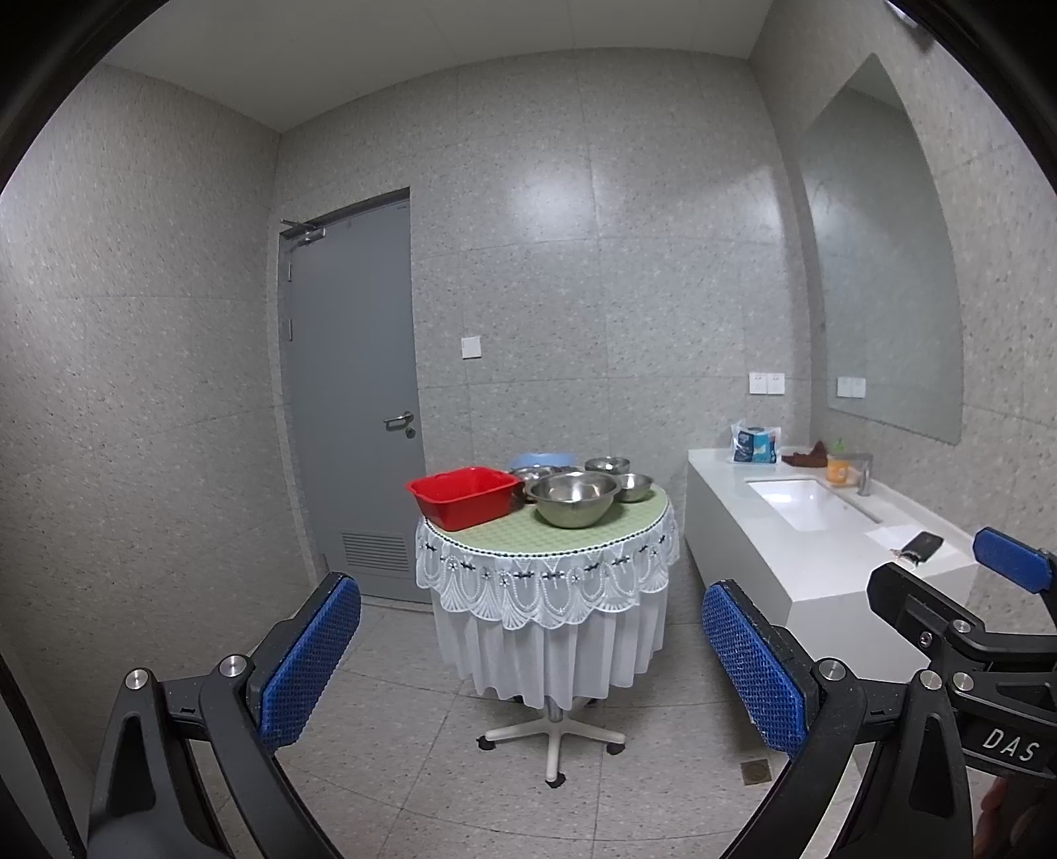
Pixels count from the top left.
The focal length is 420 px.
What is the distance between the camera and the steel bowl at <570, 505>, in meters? 0.898 meters
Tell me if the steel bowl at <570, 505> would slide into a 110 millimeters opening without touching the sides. no
